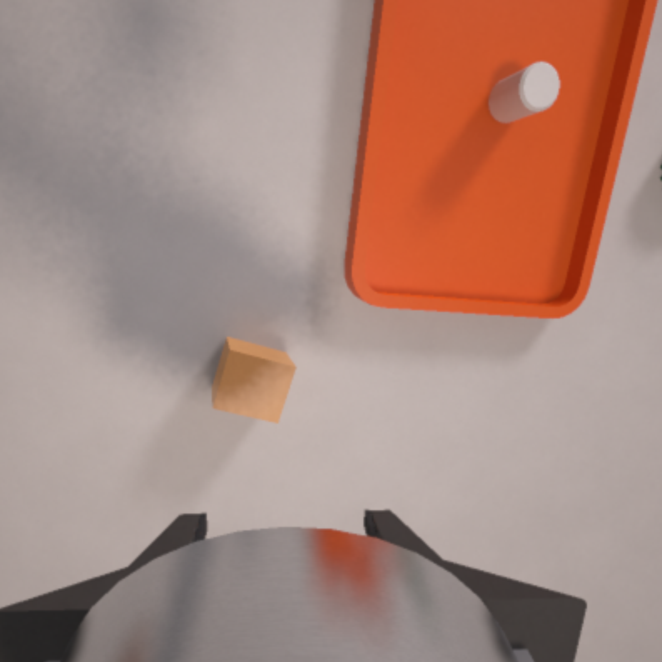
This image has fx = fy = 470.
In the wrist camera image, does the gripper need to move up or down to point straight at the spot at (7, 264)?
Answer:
Up
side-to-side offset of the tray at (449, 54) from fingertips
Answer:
8.6 cm right
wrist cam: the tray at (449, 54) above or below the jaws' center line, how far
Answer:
16.2 cm up
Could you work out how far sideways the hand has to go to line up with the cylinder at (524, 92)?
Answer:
11.6 cm right
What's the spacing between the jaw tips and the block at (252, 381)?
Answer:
10.5 cm
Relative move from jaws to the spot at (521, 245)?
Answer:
14.0 cm right, 6.6 cm up, 16.0 cm forward
